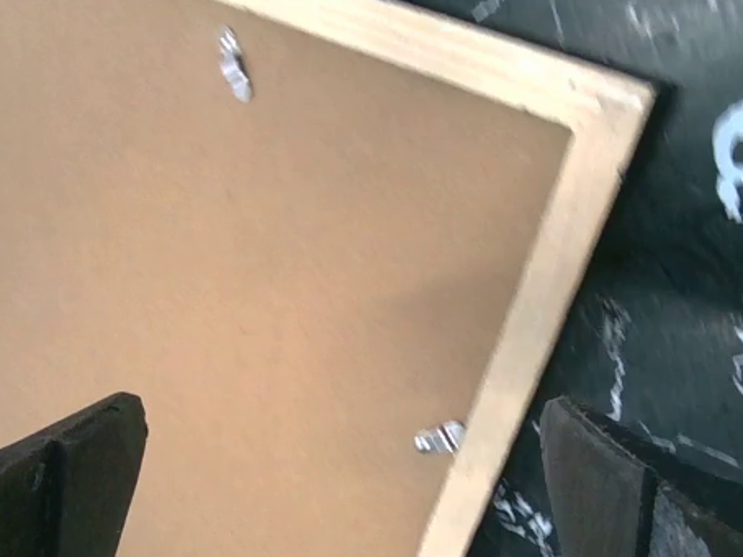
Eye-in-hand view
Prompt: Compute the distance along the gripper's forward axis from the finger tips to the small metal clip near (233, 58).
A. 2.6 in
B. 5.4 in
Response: B.

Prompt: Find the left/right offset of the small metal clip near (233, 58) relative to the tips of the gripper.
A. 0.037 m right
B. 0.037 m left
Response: B.

